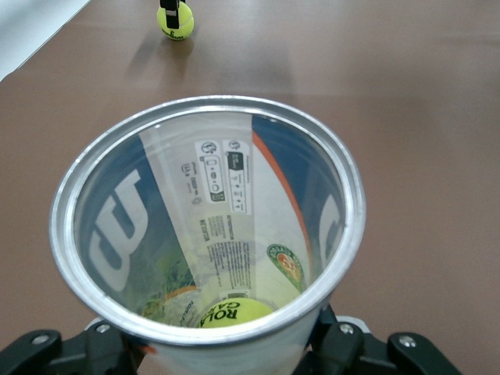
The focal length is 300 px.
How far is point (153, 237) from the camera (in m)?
0.148
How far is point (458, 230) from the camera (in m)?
0.310
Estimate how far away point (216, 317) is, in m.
0.195
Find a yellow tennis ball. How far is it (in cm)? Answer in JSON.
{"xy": [231, 312], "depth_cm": 19.9}
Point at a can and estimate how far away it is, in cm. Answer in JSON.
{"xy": [208, 199], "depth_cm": 15.8}
